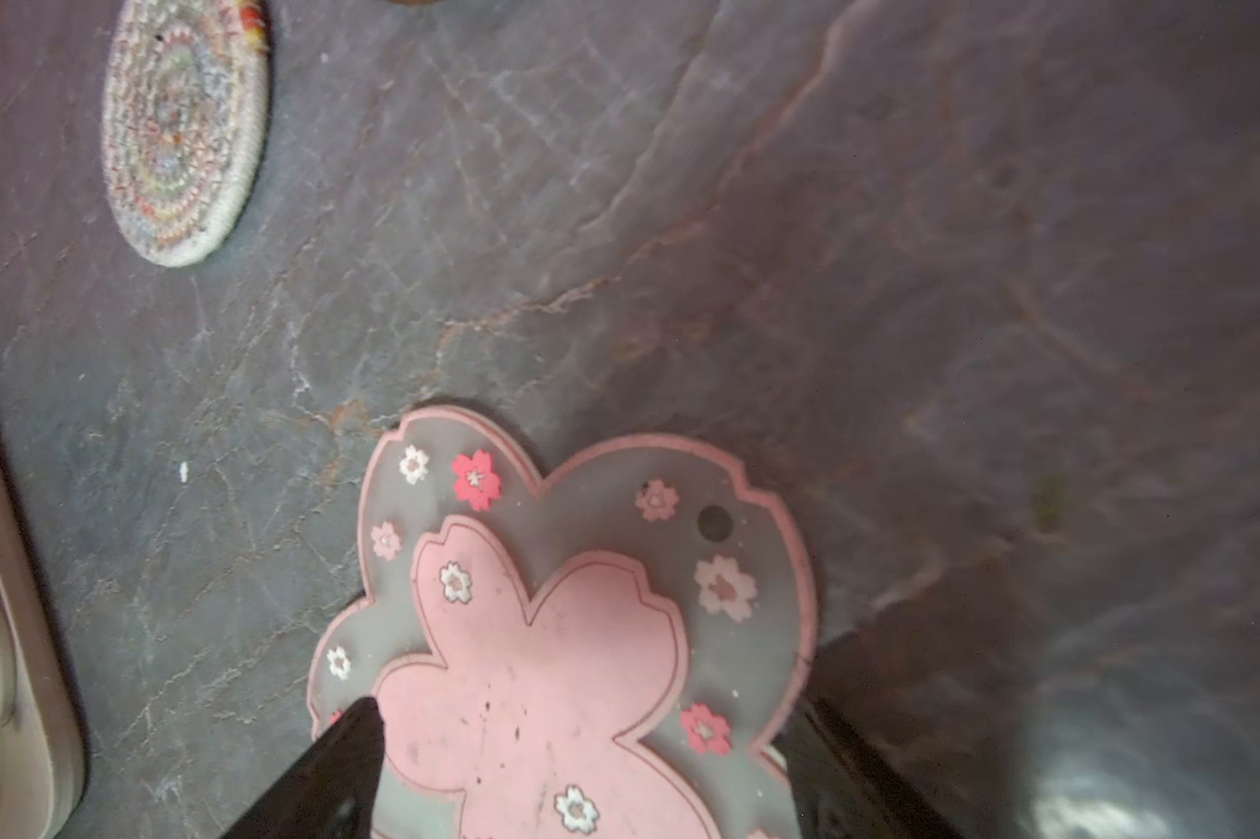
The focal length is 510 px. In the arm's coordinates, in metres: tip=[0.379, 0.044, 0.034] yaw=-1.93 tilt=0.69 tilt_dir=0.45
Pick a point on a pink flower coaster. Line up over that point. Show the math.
Pink flower coaster: at (568, 627)
Spot straight below the gripper: (617, 685)
Gap right in the picture ≈ -0.012 m
Gap up in the picture ≈ 0.009 m
Picture right, in the arm's axes = (cos(yaw), sin(yaw)) = (cos(-1.93), sin(-1.93)) = (-0.352, -0.936)
Picture up, in the arm's axes = (-sin(yaw), cos(yaw)) = (0.936, -0.352)
Move = gap right * picture right + gap up * picture up = -0.012 * (-0.352, -0.936) + 0.009 * (0.936, -0.352) = (0.013, 0.008) m
New position = tip + move = (0.379, 0.044) + (0.013, 0.008) = (0.392, 0.052) m
Length of the move = sqrt(0.013^2 + 0.008^2) = 0.015 m
Lined up before moving (within 0.02 m)? 0.015 < 0.02, so yes
